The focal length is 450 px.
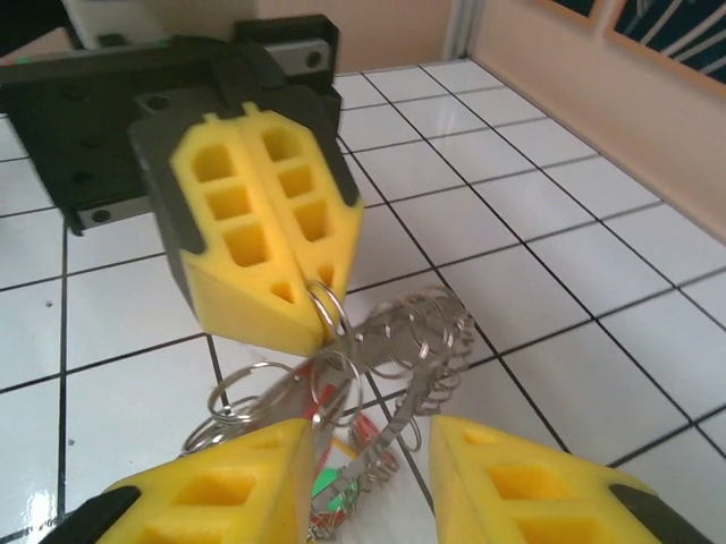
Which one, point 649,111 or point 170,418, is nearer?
point 170,418

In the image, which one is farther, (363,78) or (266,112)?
(363,78)

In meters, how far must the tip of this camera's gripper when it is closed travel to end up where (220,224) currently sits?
0.062

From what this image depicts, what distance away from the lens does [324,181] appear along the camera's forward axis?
12.3 cm

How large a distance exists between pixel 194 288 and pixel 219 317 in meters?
0.011

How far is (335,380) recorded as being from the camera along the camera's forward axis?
4.68 inches

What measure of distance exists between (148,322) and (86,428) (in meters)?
0.087

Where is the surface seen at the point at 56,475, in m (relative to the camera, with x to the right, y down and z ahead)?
(-0.184, 0.119, 0.266)

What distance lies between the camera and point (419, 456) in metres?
0.289

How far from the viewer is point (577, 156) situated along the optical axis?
1.816 ft

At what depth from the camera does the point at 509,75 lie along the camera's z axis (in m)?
0.721

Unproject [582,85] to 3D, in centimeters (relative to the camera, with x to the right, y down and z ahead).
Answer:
(29.9, -26.1, 60.5)

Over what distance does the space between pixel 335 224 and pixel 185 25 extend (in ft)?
0.267

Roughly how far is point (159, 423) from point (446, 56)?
0.768 meters

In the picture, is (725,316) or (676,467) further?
(725,316)

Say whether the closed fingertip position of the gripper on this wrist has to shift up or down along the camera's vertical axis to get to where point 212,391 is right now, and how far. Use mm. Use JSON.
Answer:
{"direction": "down", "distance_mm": 41}

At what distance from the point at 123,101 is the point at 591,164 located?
551mm

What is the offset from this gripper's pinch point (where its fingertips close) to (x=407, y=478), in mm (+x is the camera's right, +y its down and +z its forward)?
(26, 92, 185)

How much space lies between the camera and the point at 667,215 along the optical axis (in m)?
0.480

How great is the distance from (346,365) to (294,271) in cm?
2.8

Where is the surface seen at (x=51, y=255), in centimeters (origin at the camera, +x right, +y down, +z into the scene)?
(-27.1, -1.8, 38.6)

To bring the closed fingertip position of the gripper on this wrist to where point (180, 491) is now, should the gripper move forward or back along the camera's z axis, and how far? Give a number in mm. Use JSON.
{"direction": "back", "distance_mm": 27}

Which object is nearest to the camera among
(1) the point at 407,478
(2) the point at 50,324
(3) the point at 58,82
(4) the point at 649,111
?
(3) the point at 58,82

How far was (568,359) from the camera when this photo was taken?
34.7 centimetres

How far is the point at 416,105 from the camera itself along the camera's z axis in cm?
61.7

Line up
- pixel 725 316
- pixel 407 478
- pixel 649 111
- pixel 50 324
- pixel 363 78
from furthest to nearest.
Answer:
pixel 363 78
pixel 649 111
pixel 725 316
pixel 50 324
pixel 407 478

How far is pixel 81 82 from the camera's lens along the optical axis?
113 mm
